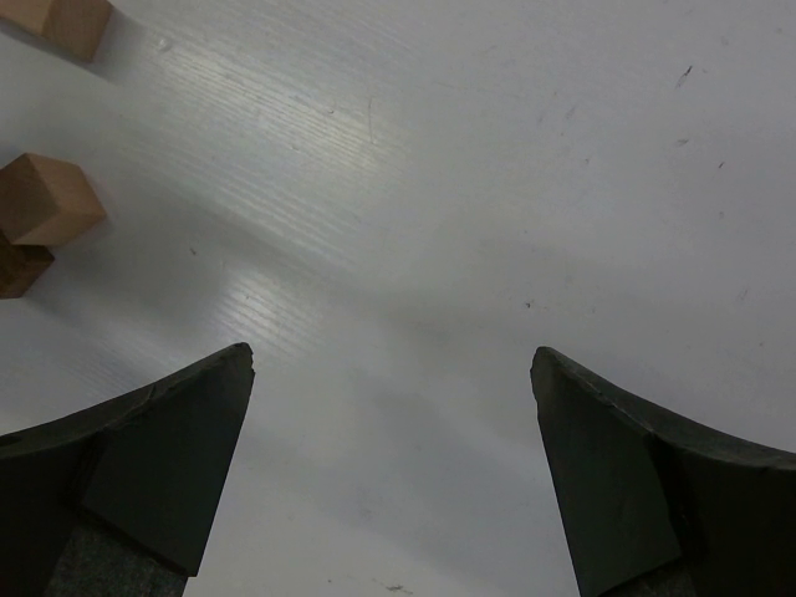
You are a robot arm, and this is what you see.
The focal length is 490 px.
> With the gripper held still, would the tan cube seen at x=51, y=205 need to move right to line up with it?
Yes
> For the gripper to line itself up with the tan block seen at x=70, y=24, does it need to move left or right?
left
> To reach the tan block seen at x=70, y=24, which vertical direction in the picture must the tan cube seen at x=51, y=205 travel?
up
